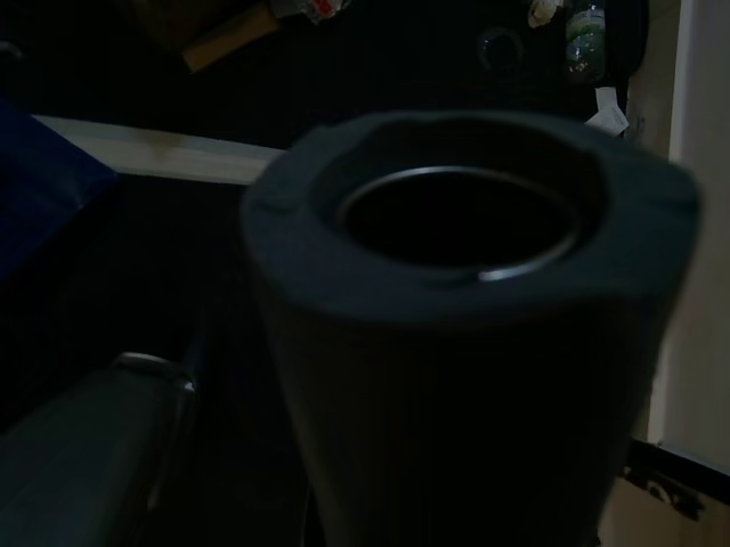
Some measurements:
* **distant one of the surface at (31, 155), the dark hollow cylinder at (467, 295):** the surface at (31, 155)
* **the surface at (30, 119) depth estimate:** 45.3 centimetres
